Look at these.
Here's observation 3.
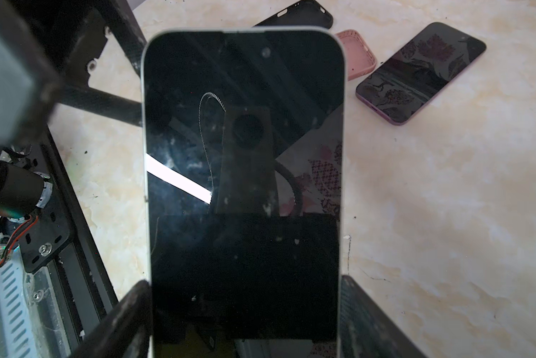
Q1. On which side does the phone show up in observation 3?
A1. Right

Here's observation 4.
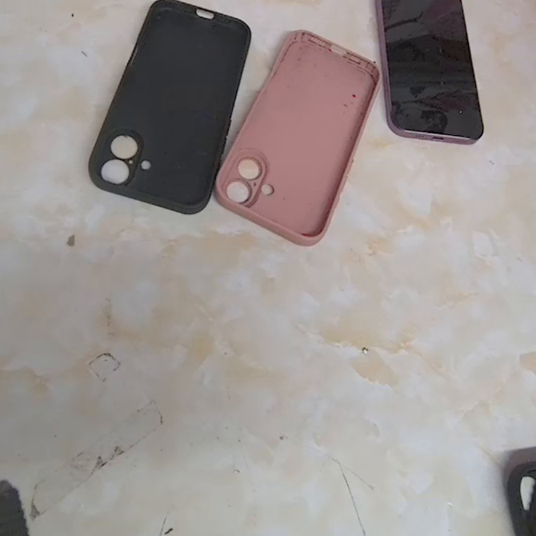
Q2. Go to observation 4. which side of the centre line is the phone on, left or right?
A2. Right

